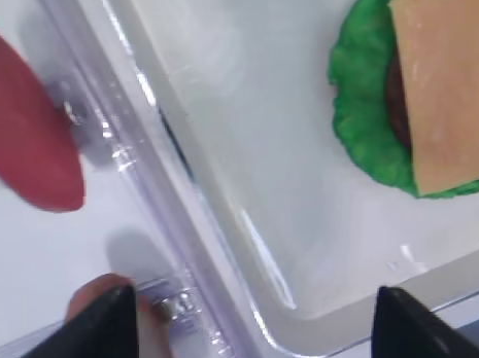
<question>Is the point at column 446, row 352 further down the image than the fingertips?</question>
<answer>yes</answer>
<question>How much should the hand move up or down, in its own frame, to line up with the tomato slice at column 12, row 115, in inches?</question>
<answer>1.2 in up</answer>
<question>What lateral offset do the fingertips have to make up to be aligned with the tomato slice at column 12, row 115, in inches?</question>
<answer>3.3 in to the left</answer>
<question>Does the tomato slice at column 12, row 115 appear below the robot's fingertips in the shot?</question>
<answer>no</answer>
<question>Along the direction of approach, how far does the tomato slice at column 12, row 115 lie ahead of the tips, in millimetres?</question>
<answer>75 mm</answer>
